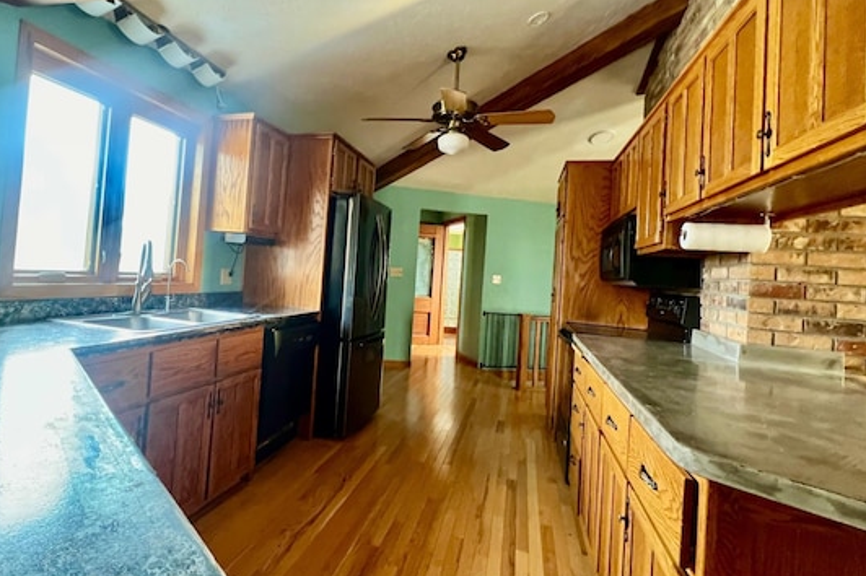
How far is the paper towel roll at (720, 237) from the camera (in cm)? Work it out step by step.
Endpoints: (679, 237), (772, 238)
Physical size ≈ 35.3 cm
Size in the image = √((772 − 679)² + (238 − 237)²) = 93 px
Focal length ≈ 450 px
Distance from the camera = focal length × physical size / size in the image = 450 × 35.3 / 93 = 170.8 cm
